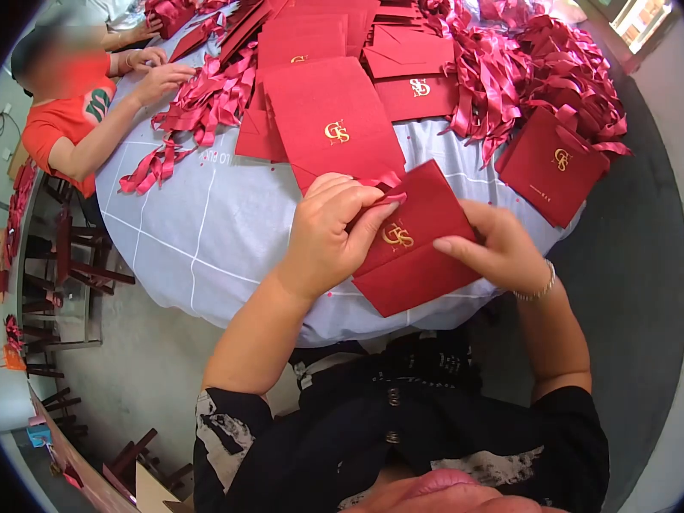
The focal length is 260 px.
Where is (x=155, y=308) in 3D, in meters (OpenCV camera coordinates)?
(-1.062, 0.291, 1.191)

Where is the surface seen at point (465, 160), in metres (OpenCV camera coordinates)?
(0.181, -0.142, 0.340)

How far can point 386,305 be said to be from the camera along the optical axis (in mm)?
305

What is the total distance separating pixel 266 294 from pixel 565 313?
0.330 m

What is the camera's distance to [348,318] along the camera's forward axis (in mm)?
317

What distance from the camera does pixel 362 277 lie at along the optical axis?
29.0cm

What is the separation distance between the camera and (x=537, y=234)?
1.040 ft

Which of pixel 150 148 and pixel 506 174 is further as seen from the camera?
pixel 150 148

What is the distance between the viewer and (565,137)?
249 millimetres

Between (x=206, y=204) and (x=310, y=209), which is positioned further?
(x=206, y=204)

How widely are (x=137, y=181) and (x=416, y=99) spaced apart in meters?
0.499

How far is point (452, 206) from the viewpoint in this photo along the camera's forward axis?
22.1 centimetres

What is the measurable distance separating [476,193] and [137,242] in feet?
1.842

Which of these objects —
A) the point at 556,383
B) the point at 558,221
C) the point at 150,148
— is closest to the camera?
the point at 556,383

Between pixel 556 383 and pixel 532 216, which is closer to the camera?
pixel 556 383

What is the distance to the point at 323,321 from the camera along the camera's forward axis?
0.317 metres

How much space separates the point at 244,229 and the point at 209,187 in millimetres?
99

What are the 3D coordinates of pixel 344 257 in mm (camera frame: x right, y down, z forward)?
(2, 1, 223)

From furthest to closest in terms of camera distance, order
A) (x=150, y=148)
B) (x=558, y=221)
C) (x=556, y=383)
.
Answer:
(x=150, y=148)
(x=558, y=221)
(x=556, y=383)

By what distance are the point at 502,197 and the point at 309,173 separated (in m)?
0.281

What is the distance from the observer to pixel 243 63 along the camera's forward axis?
0.342 meters

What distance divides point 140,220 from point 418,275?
460 millimetres

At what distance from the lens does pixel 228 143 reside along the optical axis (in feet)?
1.224
